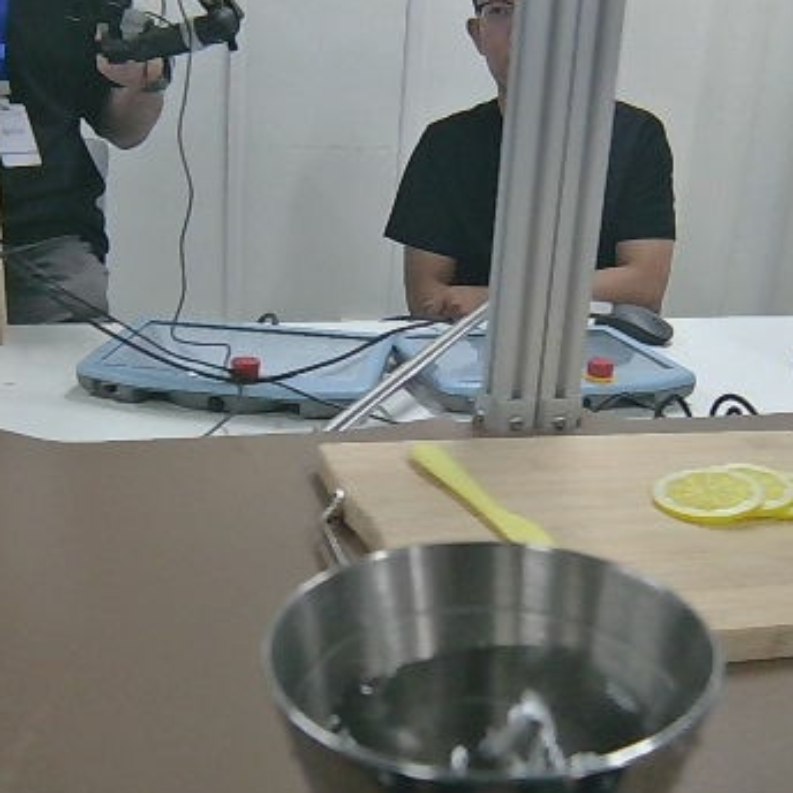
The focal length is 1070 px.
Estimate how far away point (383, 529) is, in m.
0.528
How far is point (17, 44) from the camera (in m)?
1.487
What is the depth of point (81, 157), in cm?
157.3
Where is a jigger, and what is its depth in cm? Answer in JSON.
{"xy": [496, 706], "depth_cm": 13.7}
